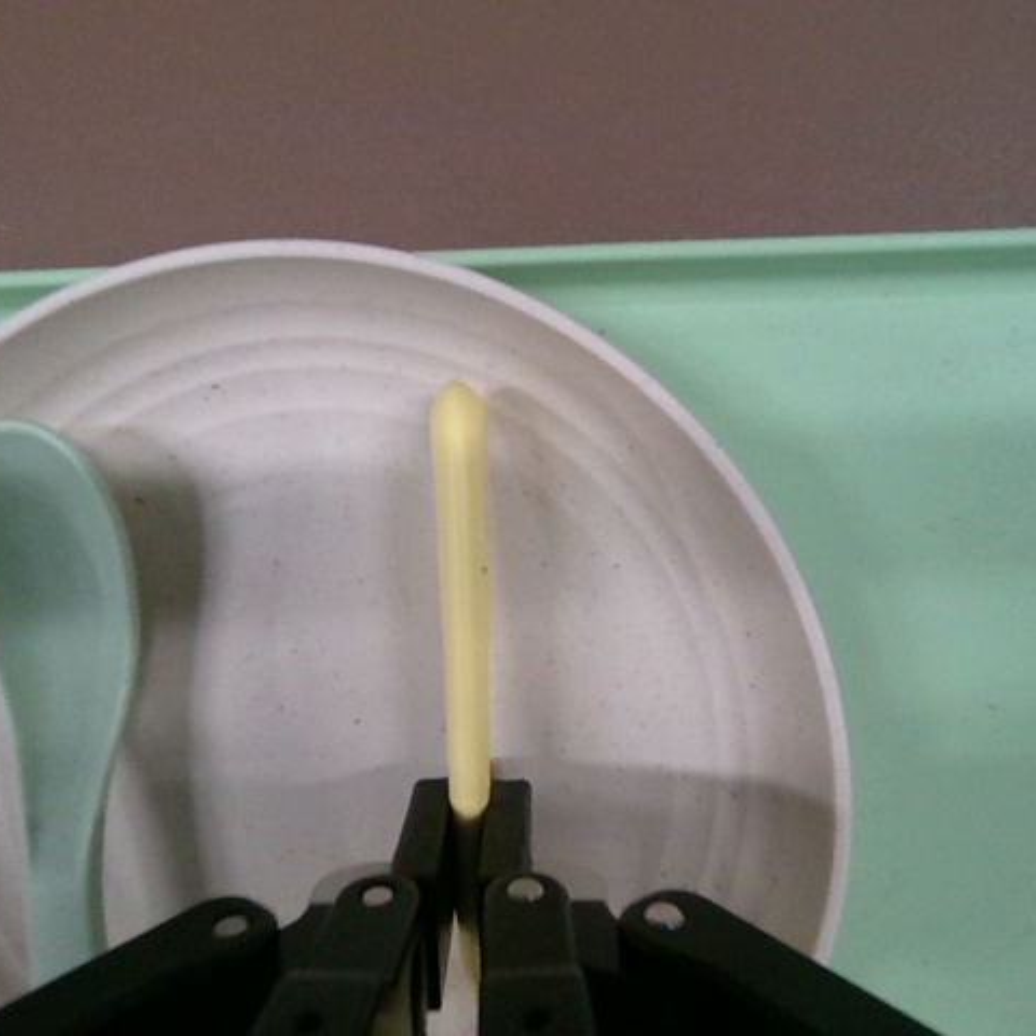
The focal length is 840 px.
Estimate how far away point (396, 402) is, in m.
0.166
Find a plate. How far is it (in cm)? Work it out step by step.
Location: (247, 387)
Opposite edges: (286, 243), (339, 867)
Apparent size = sqrt((339 - 286)^2 + (867 - 243)^2) = 626 px
True size: about 12.5 cm
Depth = focal length * true size / apparent size = 840 * 12.5 / 626 = 16.8 cm
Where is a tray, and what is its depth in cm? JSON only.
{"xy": [965, 419], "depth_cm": 16.3}
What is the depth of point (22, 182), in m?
0.178
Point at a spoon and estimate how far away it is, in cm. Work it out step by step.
Location: (35, 549)
Opposite edges: (9, 421), (101, 865)
Apparent size = sqrt((101 - 9)^2 + (865 - 421)^2) = 453 px
True size: about 8.8 cm
Depth = focal length * true size / apparent size = 840 * 8.8 / 453 = 16.3 cm
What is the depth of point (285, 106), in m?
0.173
